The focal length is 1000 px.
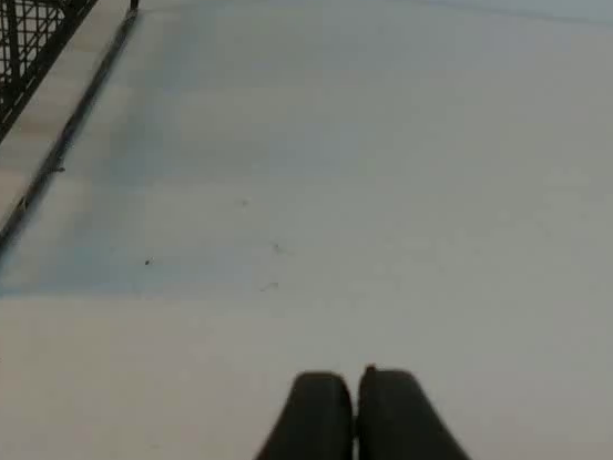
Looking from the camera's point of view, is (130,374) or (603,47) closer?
(130,374)

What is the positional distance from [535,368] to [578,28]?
286 mm

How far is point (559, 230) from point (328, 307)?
11.2cm

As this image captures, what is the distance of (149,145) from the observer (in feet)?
1.453

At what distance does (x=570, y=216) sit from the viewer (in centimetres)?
42.6

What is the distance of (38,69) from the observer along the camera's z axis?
1.310ft

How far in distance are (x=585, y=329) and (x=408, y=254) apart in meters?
0.073

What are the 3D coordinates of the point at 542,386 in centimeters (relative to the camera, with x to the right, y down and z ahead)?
(8.1, 5.3, 34.5)

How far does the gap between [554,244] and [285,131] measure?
133 millimetres

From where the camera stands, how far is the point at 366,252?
396mm

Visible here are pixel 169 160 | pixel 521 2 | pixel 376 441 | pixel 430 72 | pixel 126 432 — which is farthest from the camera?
pixel 521 2

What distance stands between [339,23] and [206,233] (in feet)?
0.667

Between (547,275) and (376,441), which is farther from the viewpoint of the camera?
(547,275)

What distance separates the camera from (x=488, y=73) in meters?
0.522

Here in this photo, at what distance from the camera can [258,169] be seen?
1.429 ft

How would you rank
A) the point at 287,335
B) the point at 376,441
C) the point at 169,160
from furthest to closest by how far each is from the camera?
1. the point at 169,160
2. the point at 287,335
3. the point at 376,441

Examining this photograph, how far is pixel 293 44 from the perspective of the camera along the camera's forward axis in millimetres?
530

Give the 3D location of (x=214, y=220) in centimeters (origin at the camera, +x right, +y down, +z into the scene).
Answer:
(-3.7, -0.4, 40.4)

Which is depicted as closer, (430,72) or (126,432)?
(126,432)

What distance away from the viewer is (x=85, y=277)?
37.1 cm

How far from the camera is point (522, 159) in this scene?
459 mm

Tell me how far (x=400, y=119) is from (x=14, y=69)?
183 millimetres

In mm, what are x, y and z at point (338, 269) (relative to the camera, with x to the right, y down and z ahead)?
(12, 15, 386)
